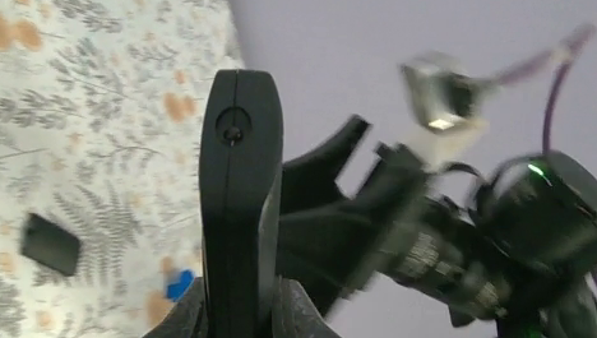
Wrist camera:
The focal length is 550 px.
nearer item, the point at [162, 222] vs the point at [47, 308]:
point at [47, 308]
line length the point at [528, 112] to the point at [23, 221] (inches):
26.5
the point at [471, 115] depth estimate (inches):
12.8
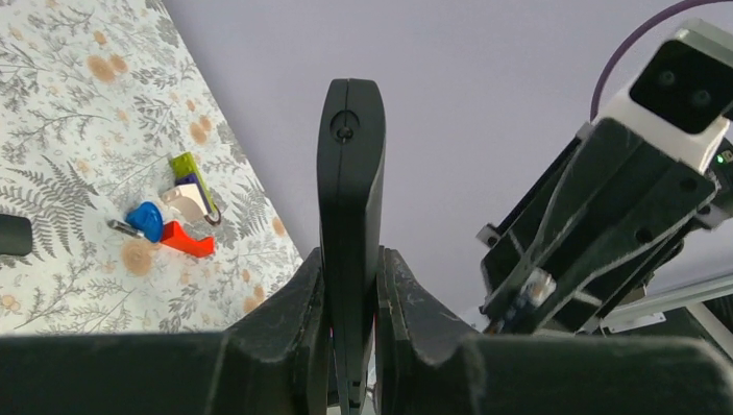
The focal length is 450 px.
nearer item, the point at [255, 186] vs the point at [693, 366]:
point at [693, 366]
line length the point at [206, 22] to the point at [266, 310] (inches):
33.9
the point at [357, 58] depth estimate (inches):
31.5
